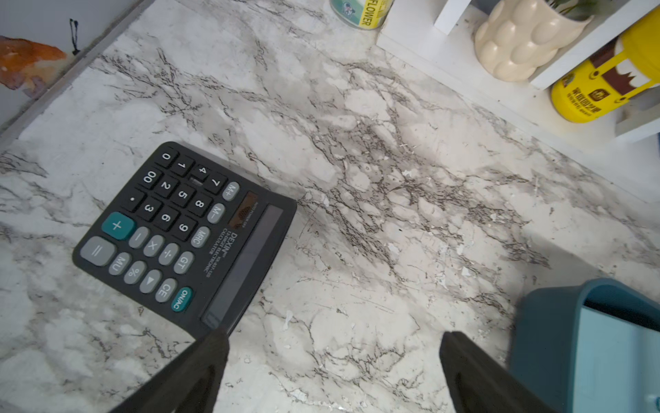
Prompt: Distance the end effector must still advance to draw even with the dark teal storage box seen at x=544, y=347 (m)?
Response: About 0.074m.

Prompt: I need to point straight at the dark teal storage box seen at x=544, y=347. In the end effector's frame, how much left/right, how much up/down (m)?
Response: It's 0.194m right and 0.113m down.

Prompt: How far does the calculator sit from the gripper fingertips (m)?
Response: I estimate 0.157m.

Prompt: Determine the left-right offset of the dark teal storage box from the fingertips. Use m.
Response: 0.194m right, approximately.

